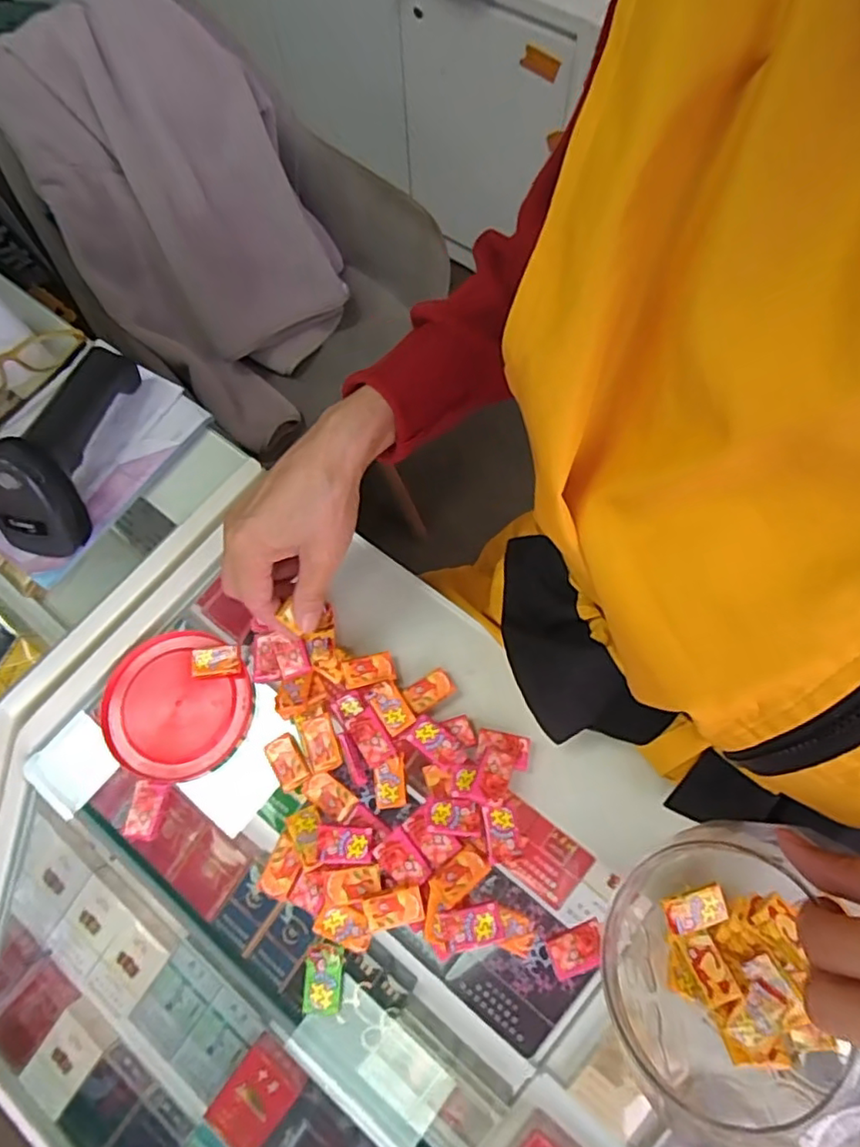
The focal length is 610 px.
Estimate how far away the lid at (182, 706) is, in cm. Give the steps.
Endpoints: (99, 707), (253, 707)
Real size ≈ 11.0 cm
Size in the image = 253 - 99 = 154 px
Distance = focal length × real size / size in the image = 610 × 11.0 / 154 = 43.6 cm
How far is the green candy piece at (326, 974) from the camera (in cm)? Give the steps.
Endpoints: (325, 942), (320, 1016)
Real size ≈ 4.4 cm
Size in the image = √((325 - 320)² + (1016 - 942)²) = 74 px
Distance = focal length × real size / size in the image = 610 × 4.4 / 74 = 36.3 cm
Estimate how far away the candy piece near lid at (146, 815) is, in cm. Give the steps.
Endpoints: (152, 782), (132, 843)
Real size ≈ 4.3 cm
Size in the image = √((152 - 132)² + (843 - 782)²) = 64 px
Distance = focal length × real size / size in the image = 610 × 4.3 / 64 = 41.0 cm
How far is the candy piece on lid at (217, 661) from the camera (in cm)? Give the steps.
Endpoints: (191, 664), (243, 660)
Real size ≈ 3.7 cm
Size in the image = √((243 - 191)² + (664 - 660)²) = 52 px
Distance = focal length × real size / size in the image = 610 × 3.7 / 52 = 43.4 cm
